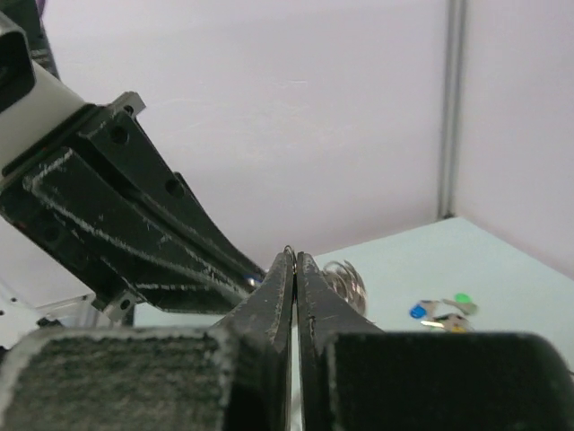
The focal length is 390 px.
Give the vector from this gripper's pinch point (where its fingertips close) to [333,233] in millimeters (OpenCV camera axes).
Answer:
(99, 23, 706)

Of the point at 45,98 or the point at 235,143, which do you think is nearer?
the point at 45,98

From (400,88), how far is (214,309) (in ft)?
2.283

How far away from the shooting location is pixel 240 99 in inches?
27.20

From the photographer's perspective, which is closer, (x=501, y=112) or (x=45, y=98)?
(x=45, y=98)

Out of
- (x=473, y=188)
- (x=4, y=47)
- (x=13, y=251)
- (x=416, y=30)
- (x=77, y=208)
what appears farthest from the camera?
(x=473, y=188)

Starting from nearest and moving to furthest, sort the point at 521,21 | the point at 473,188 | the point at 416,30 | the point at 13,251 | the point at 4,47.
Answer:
1. the point at 4,47
2. the point at 521,21
3. the point at 13,251
4. the point at 416,30
5. the point at 473,188

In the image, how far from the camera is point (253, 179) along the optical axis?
0.755 metres

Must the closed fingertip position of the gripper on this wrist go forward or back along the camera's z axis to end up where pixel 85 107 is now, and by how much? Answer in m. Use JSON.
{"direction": "forward", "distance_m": 0.025}

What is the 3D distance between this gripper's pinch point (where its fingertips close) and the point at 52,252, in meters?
0.108

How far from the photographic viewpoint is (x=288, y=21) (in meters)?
0.662

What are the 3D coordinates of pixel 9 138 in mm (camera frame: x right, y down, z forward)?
(-112, -31, 157)

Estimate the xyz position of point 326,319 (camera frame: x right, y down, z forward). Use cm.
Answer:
(0.9, 2.3, 8.4)

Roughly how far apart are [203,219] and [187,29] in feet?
1.803

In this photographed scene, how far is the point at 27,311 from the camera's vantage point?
428mm

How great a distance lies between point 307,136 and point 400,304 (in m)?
0.358

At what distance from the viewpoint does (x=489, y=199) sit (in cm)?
76.9

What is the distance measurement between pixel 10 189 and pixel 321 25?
644 mm

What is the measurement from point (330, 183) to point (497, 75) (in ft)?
1.194

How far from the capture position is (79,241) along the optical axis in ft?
0.573

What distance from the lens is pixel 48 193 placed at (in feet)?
0.492

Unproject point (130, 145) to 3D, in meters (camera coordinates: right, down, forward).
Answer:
(-0.068, -0.031, 0.170)

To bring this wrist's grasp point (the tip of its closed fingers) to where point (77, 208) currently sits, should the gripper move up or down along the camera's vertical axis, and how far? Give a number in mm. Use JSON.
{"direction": "up", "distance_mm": 20}

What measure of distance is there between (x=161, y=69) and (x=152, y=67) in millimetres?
15

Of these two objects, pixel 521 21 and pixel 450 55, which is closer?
pixel 521 21

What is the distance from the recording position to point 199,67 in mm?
652

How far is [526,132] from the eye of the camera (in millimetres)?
652
